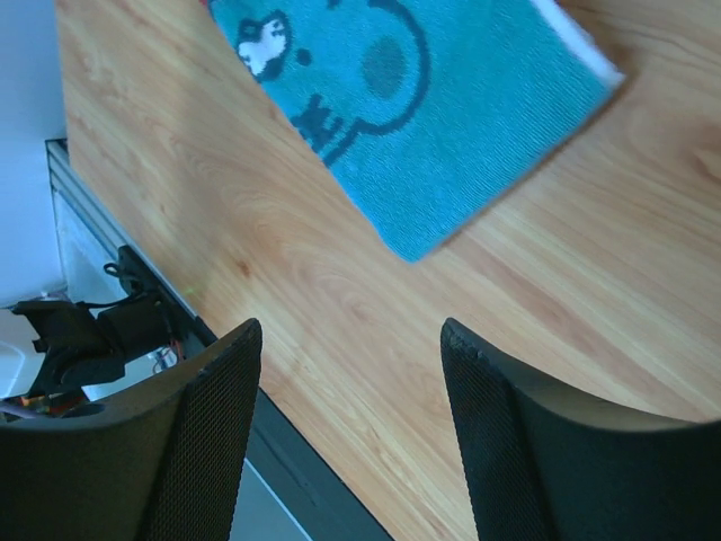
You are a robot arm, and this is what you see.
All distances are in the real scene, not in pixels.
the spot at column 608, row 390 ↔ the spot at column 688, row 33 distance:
0.151 m.
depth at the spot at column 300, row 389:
0.385 m.
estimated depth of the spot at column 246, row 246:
0.366 m.
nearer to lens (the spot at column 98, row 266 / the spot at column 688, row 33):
The spot at column 688, row 33.
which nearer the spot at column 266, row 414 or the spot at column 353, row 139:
The spot at column 353, row 139.
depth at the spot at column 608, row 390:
0.207 m.
